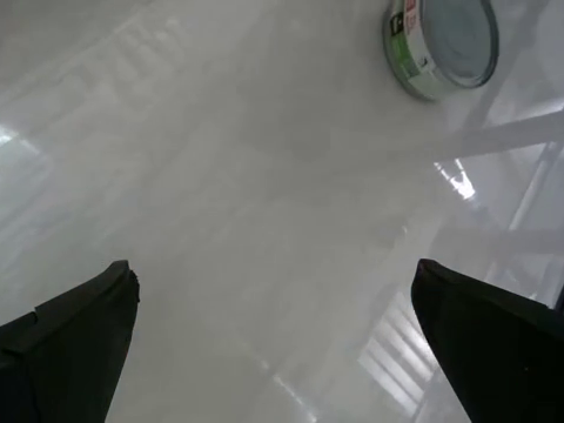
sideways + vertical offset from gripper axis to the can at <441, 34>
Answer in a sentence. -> Go 12.5 centimetres to the right and 8.3 centimetres up.
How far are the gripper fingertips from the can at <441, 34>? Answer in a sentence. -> The can at <441, 34> is 23.7 centimetres away.
